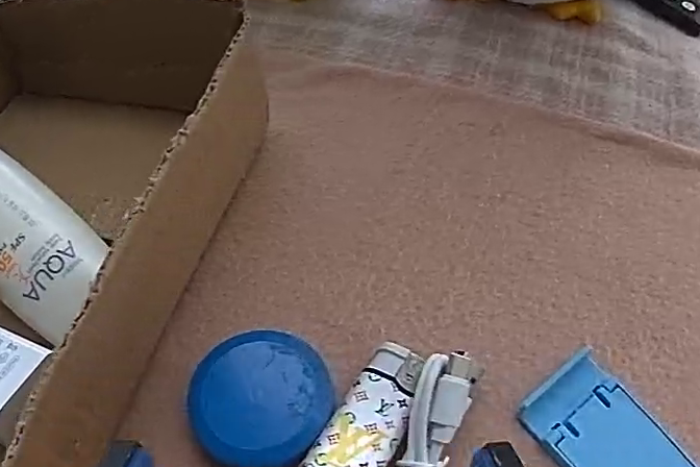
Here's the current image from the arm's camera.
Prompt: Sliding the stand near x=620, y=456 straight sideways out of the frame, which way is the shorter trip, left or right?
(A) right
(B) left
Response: A

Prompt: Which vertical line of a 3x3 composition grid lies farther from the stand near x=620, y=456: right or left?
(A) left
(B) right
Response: A

